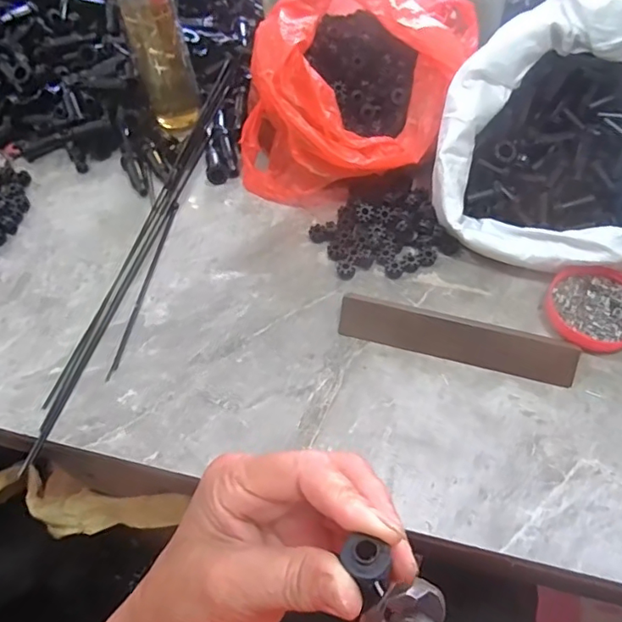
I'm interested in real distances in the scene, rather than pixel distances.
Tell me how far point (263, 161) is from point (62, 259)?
0.242 metres

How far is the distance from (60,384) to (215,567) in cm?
34.0

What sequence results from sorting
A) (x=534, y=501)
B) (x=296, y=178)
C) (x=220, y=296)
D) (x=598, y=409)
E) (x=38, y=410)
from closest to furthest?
(x=534, y=501)
(x=598, y=409)
(x=38, y=410)
(x=220, y=296)
(x=296, y=178)

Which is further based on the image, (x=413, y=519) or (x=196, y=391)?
(x=196, y=391)

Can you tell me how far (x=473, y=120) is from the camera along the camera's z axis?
0.530 metres

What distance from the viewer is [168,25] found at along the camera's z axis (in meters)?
0.632

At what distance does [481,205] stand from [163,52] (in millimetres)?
409

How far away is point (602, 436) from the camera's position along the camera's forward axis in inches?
16.49

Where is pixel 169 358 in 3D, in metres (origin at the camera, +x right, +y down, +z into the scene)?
(-0.130, 0.045, 0.502)

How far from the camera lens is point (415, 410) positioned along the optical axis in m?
0.448

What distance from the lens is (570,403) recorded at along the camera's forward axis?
44.0cm

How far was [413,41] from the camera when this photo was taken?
622 millimetres

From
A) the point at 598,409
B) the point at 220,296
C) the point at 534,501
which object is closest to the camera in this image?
the point at 534,501

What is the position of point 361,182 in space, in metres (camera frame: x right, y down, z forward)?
(0.060, -0.148, 0.617)

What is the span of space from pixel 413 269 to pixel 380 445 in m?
0.196

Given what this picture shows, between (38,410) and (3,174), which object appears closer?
(38,410)

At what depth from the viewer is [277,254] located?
57.2 cm

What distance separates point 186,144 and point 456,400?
451mm

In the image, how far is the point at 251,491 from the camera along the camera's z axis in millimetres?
225

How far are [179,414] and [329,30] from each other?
51.1 cm

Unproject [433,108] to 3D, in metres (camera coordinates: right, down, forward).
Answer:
(0.141, -0.229, 0.601)

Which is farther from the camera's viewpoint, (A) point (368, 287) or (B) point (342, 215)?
(B) point (342, 215)

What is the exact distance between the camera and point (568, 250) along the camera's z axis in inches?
19.43
